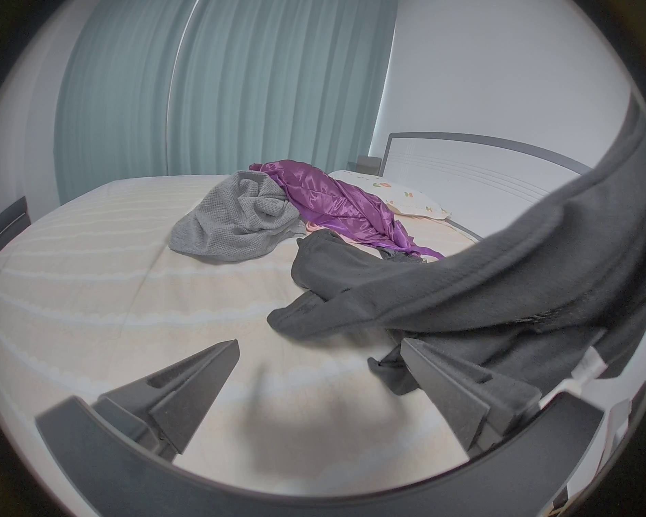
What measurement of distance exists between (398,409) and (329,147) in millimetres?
1646

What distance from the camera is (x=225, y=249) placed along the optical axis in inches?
8.45

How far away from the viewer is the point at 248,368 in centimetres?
12.0

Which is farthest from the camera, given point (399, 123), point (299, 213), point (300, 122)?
point (300, 122)

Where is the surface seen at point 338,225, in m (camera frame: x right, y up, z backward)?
(0.032, 0.068, -0.364)

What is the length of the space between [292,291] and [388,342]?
12.0 centimetres

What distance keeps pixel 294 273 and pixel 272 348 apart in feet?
0.312

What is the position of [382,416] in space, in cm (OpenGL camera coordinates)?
(4.6, -12.0, -10.2)

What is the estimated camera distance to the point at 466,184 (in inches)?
24.72

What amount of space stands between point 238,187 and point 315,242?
0.150m

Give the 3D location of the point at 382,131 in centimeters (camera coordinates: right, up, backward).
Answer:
(49.2, 104.1, -121.3)

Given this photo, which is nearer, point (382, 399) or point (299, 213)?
point (382, 399)

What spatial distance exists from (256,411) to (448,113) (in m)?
1.256

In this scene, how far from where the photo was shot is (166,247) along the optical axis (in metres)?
0.223

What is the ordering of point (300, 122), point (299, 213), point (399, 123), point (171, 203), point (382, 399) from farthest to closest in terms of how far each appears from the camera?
point (300, 122)
point (399, 123)
point (171, 203)
point (299, 213)
point (382, 399)

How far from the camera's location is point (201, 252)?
204mm

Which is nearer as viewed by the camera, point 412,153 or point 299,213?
point 299,213

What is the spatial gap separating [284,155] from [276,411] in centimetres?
152.2

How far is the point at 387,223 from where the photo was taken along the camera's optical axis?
0.357 m

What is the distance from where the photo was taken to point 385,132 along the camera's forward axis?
3.887ft

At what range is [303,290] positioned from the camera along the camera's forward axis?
0.211 meters

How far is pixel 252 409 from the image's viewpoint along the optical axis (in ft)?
0.310

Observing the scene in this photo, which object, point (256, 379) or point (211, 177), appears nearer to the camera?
point (256, 379)
